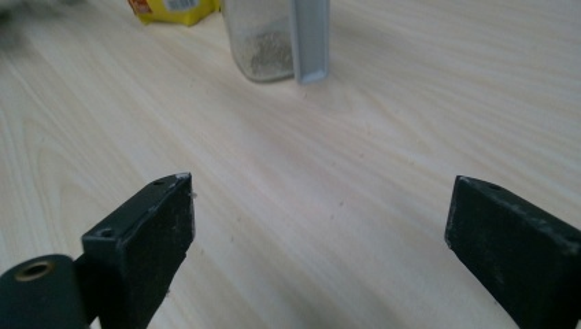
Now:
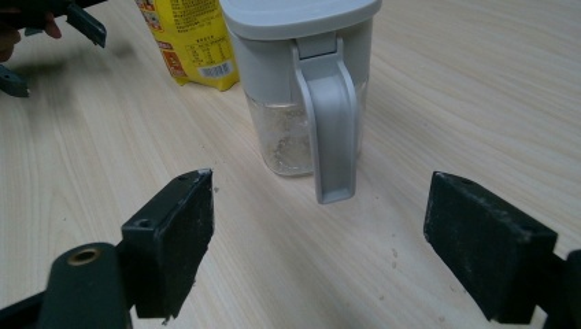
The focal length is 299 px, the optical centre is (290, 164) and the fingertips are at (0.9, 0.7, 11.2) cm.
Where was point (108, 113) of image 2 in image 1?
[70, 51]
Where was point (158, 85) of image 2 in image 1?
[120, 26]
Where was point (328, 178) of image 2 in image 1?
[306, 59]
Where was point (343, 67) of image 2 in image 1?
out of view
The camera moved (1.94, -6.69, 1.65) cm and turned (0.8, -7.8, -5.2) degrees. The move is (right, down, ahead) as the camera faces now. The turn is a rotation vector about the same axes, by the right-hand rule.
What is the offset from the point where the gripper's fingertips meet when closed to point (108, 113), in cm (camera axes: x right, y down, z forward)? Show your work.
Match in image 1: (70, 51)
Lens distortion: small
Without the rotation = (70, 51) rotated by (-0.8, 7.8, 5.2) degrees = (138, 49)
Disparity in y = 49 - 113 = -64 px
Pixels from centre = 49 - 164 = -115 px
Depth = (focal length × move down - pixels from centre × move ahead) / disparity = (299 × (-6.69) - (-115) × 1.65) / (-64) = (-2000.31 - (-189.75)) / (-64) = -1810.56 / (-64) = 28.3 cm
Right of the camera = (x - centre x) × depth / focal length = (108 - 290) × 28.3 / 299 = -17.2 cm
Down from the camera = (y - centre y) × depth / focal length = (113 - 164) × 28.3 / 299 = -4.8 cm
From the fingertips = (right, down, depth) - fingertips = (-17.2, -4.8, 28.3) - (0.9, 0.7, 11.2) = (-18.1, -5.5, 17.1) cm
Would the fingertips close on that exact spot? no
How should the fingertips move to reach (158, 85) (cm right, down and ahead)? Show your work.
Match in image 1: (120, 26)
Lens distortion: small
Without the rotation = (120, 26) rotated by (-0.8, 7.8, 5.2) degrees = (183, 27)
Disparity in y = 27 - 85 = -58 px
Pixels from centre = 27 - 164 = -137 px
Depth = (focal length × move down - pixels from centre × move ahead) / disparity = (299 × (-6.69) - (-137) × 1.65) / (-58) = (-2000.31 - (-226.05)) / (-58) = -1774.26 / (-58) = 30.6 cm
Right of the camera = (x - centre x) × depth / focal length = (158 - 290) × 30.6 / 299 = -13.5 cm
Down from the camera = (y - centre y) × depth / focal length = (85 - 164) × 30.6 / 299 = -8.1 cm
From the fingertips = (right, down, depth) - fingertips = (-13.5, -8.1, 30.6) - (0.9, 0.7, 11.2) = (-14.4, -8.8, 19.4) cm
Would the fingertips close on that exact spot? no
